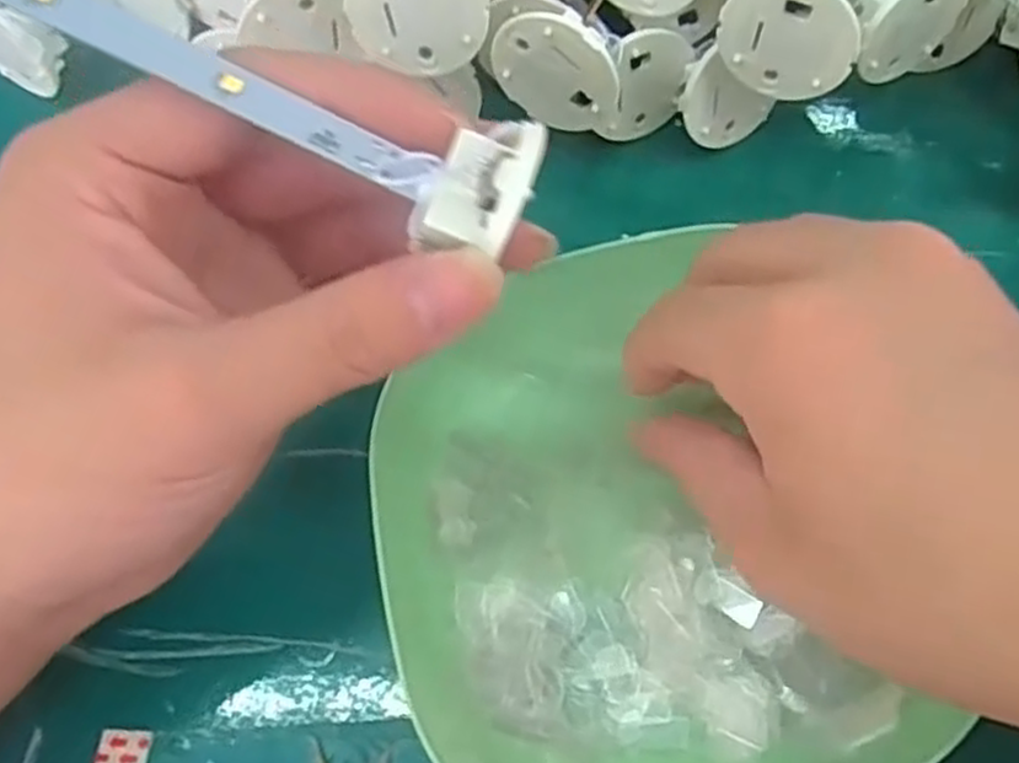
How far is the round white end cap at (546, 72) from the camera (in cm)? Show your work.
Edges: (492, 71), (617, 71)
Real size ≈ 3.7 cm
Size in the image = 617 - 492 = 125 px
Focal length ≈ 870 px
Distance = focal length · real size / size in the image = 870 · 3.7 / 125 = 25.8 cm
